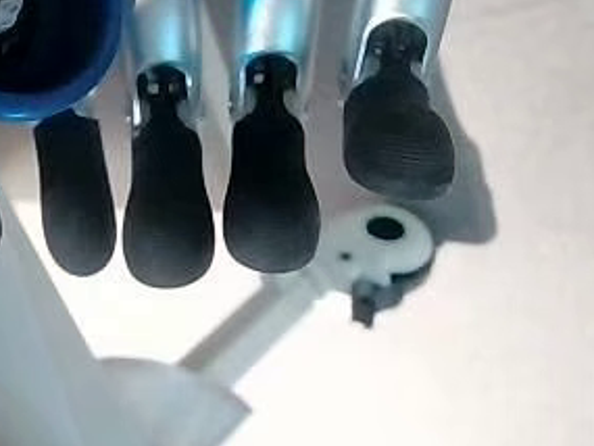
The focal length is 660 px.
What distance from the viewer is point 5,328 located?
9.12 inches

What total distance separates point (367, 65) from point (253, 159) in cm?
2.9

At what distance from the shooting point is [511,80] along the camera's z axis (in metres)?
0.60

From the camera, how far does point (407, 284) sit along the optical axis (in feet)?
2.46

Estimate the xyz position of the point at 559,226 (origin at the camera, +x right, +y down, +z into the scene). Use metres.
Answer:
(0.232, 0.003, 0.644)

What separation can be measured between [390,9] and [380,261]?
23.43 inches

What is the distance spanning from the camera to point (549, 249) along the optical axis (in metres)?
0.66

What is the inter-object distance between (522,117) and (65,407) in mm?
482

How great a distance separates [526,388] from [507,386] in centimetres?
2.0

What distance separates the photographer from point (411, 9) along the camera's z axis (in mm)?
130

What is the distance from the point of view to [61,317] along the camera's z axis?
258mm

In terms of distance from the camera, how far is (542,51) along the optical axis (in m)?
0.58

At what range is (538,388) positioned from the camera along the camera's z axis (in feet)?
2.52

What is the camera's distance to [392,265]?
714 millimetres

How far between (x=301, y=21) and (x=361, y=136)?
31 millimetres

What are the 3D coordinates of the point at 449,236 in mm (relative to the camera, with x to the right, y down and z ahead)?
(150, 14, 704)

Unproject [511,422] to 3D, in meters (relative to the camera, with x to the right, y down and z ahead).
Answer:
(0.243, 0.231, 0.814)
